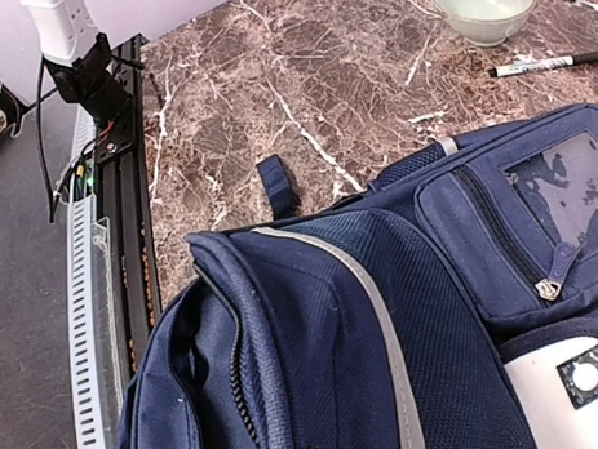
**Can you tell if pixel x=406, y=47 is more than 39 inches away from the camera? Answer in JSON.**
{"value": false}

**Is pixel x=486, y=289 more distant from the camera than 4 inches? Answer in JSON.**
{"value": true}

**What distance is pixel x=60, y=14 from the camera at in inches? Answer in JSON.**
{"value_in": 15.7}

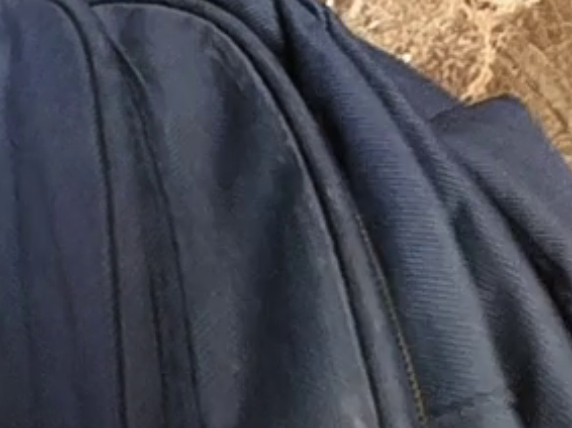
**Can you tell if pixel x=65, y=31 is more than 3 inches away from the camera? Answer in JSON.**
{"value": true}

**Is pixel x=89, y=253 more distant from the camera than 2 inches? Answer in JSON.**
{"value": true}

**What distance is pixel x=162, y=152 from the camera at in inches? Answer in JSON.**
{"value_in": 5.0}

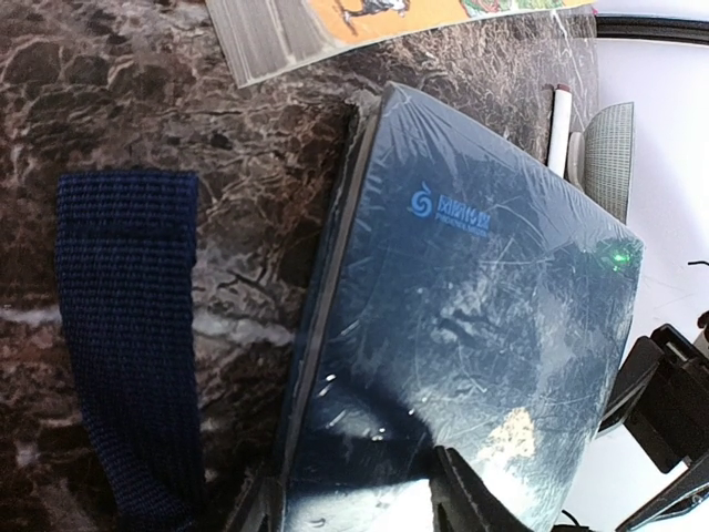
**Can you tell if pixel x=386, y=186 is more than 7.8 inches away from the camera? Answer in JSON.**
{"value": false}

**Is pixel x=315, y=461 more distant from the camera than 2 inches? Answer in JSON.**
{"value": true}

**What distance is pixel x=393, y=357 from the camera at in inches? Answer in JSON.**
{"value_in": 3.4}

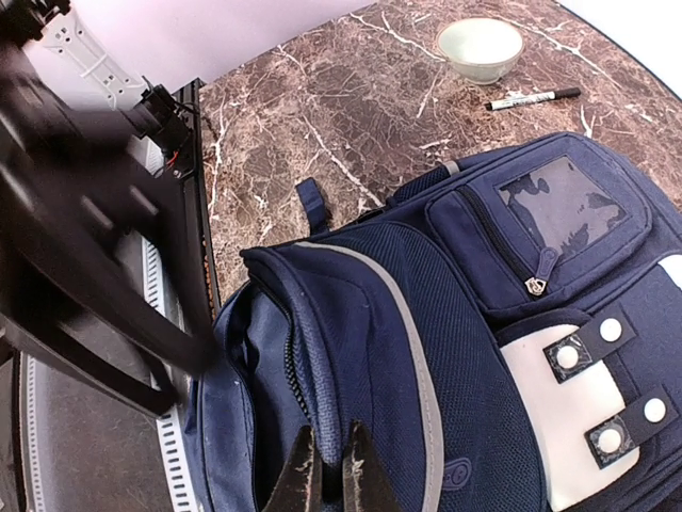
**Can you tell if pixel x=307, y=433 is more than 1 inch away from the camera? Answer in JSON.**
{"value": true}

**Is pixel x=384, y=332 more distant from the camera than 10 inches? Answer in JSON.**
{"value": false}

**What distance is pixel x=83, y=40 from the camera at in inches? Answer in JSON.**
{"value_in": 13.1}

